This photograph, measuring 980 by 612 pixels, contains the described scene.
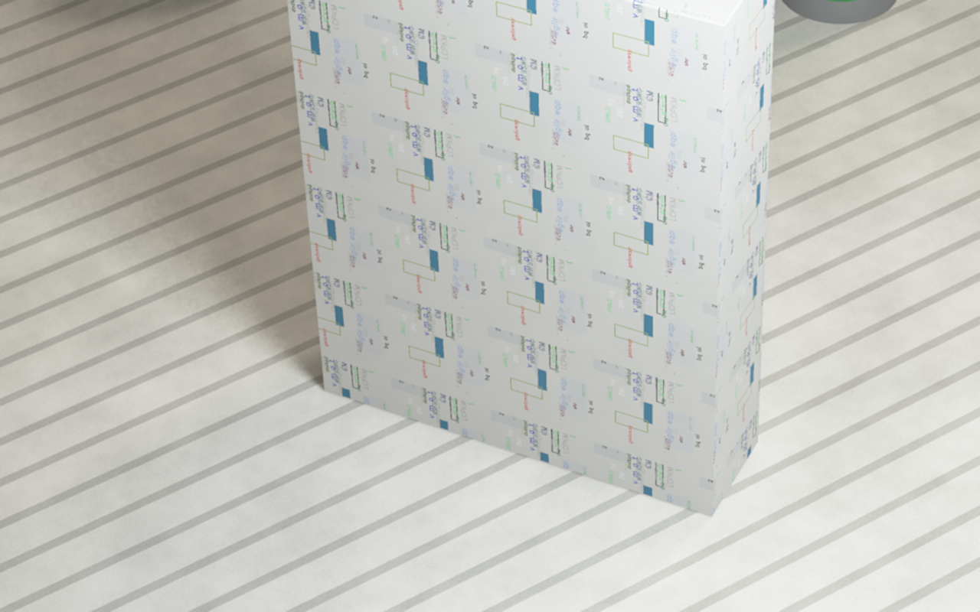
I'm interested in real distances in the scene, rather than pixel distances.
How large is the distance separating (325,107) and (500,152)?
0.09 metres

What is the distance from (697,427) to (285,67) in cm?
40.3

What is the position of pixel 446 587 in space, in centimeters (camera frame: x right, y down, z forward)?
(-1.9, 12.5, 130.7)

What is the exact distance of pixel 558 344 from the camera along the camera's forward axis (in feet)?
4.30

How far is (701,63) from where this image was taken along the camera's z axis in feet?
3.84

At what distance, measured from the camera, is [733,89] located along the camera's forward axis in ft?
3.89

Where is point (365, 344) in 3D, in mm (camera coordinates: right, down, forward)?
(-58, 18, 1371)

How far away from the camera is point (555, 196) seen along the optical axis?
1254 mm

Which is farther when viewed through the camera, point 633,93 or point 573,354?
point 573,354

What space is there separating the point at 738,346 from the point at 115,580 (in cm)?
29.5

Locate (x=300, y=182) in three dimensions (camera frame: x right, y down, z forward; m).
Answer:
(-0.098, -0.064, 1.525)

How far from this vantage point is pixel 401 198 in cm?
129.8

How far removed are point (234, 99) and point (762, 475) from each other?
1.289 feet

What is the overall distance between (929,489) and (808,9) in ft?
1.20

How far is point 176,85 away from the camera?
1591mm

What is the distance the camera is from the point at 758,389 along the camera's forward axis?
1344 millimetres

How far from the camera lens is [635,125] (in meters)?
1.21

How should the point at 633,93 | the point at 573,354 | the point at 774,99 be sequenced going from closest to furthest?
the point at 633,93
the point at 573,354
the point at 774,99

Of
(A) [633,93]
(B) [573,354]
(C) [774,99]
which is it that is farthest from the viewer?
(C) [774,99]

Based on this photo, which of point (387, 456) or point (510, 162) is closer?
point (510, 162)

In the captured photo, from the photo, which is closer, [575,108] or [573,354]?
[575,108]

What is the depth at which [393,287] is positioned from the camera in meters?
1.34

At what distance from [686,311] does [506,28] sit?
149 millimetres
